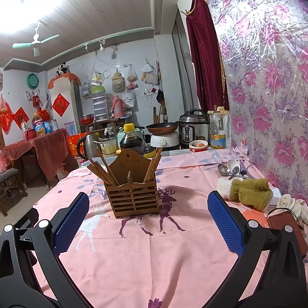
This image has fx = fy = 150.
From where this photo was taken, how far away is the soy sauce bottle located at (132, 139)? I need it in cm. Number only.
44
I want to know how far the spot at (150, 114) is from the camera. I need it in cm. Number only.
259
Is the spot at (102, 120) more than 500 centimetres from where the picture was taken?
No
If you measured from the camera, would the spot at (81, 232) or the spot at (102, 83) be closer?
spot at (81, 232)
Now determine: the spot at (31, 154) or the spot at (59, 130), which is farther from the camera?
spot at (59, 130)
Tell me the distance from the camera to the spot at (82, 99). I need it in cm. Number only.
246
